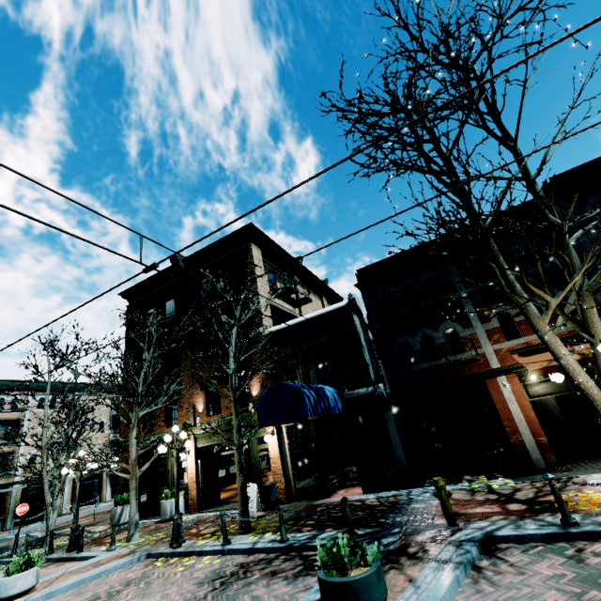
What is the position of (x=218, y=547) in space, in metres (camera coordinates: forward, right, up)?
(8.79, -2.40, -7.21)

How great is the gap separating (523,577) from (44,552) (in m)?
17.8

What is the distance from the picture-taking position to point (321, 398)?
10.6 metres

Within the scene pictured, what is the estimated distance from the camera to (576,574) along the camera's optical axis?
4559 millimetres

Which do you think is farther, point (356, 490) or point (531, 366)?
point (356, 490)

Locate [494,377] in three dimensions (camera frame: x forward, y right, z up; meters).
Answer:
(11.57, 7.47, -2.95)

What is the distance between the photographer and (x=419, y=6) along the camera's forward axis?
9.48 metres

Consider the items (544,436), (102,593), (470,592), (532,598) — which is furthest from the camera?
(544,436)

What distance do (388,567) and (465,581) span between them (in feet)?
4.42

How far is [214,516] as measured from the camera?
522 inches

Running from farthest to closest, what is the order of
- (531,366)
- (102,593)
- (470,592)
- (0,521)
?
1. (0,521)
2. (531,366)
3. (102,593)
4. (470,592)

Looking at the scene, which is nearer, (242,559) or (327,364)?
(242,559)

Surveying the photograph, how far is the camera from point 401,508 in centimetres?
887

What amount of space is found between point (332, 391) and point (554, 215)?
30.3 feet

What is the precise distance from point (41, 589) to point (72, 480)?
90.3 feet

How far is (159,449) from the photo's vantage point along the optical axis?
10477 mm

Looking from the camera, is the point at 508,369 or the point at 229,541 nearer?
the point at 229,541

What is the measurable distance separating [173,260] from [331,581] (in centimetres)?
1845

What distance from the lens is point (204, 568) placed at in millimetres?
7824

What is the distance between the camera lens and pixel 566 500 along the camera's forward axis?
6.96 meters

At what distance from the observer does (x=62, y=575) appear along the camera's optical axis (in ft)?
30.7

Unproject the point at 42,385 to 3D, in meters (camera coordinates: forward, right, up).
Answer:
(29.77, -25.53, -8.42)

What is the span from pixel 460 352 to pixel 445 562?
8551 millimetres
